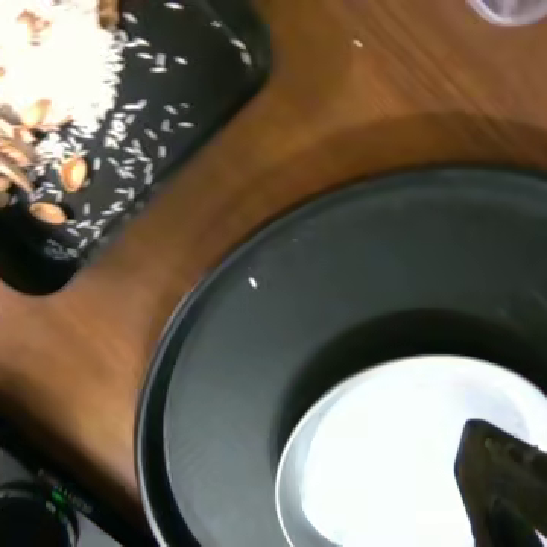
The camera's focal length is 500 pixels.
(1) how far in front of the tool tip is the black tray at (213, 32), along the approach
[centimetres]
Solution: 22.7cm
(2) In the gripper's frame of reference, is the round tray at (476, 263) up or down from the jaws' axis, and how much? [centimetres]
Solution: Down 5.1cm
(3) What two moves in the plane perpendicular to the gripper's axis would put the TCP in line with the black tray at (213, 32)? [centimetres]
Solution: Left 0.6cm; up 7.3cm
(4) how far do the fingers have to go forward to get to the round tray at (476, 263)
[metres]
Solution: 0.197m
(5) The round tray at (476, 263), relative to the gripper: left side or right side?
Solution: Right
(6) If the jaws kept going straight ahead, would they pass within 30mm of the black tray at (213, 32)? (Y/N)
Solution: N
